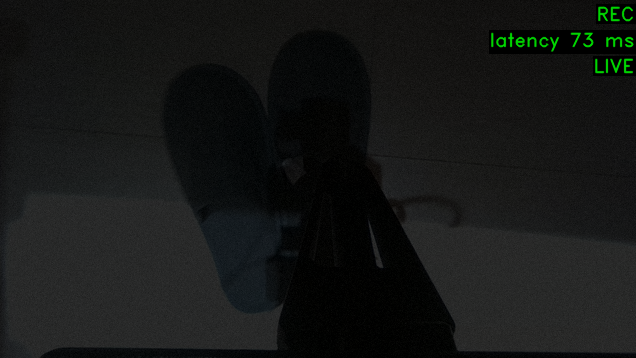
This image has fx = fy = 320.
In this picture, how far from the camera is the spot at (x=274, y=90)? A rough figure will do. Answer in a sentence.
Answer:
The range from the camera to the spot at (x=274, y=90) is 35 cm.
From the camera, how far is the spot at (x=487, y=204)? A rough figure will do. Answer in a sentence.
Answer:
The spot at (x=487, y=204) is at a depth of 36 cm.
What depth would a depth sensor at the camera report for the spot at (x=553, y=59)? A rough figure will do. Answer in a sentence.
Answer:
As far as I can tell, the spot at (x=553, y=59) is 36 cm from the camera.
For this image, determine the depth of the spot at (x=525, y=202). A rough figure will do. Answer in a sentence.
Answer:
The camera sees the spot at (x=525, y=202) at a depth of 36 cm.
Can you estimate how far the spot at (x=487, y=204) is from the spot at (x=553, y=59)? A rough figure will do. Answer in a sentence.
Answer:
The real-world distance between the spot at (x=553, y=59) and the spot at (x=487, y=204) is approximately 18 cm.
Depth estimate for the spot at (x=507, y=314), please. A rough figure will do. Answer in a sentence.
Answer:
Measured from the camera, the spot at (x=507, y=314) is 36 cm away.
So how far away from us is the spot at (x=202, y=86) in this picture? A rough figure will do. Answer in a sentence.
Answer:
The spot at (x=202, y=86) has a depth from the camera of 34 cm.
